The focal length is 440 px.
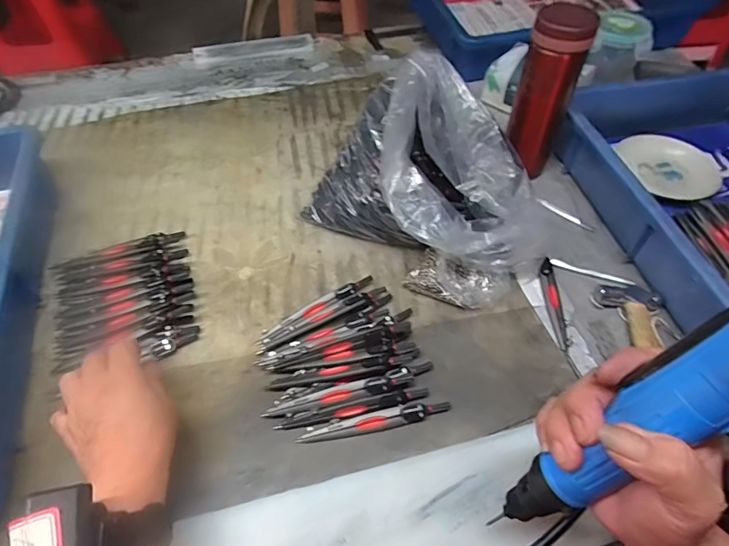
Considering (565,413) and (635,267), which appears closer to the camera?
(565,413)

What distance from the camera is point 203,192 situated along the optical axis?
56.0 cm

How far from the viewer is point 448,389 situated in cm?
39.2

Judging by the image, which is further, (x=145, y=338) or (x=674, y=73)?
(x=674, y=73)

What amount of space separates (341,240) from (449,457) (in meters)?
0.259

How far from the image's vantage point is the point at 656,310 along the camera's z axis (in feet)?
1.456

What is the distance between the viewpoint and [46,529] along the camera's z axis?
0.227 meters

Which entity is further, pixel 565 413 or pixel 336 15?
pixel 336 15

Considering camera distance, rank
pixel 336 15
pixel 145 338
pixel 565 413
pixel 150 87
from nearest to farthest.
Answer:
pixel 565 413
pixel 145 338
pixel 150 87
pixel 336 15

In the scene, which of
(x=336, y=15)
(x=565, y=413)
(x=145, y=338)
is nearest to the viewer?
(x=565, y=413)

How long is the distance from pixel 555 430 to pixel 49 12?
215.5cm

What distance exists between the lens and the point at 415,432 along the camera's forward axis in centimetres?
37.6

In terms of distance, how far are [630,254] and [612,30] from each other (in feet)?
1.168

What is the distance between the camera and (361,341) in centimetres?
40.8

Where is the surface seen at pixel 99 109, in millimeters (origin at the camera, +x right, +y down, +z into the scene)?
(-396, -244, 660)

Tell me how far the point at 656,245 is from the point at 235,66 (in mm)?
661

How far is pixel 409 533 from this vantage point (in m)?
0.326

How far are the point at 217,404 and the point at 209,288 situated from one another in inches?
5.22

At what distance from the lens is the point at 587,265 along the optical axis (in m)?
0.489

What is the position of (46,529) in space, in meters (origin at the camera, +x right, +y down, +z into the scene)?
(-0.164, 0.132, 0.227)

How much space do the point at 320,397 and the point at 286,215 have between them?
240mm

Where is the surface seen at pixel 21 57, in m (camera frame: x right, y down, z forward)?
(-1.352, -0.850, 1.744)

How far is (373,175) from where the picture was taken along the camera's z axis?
0.456 meters
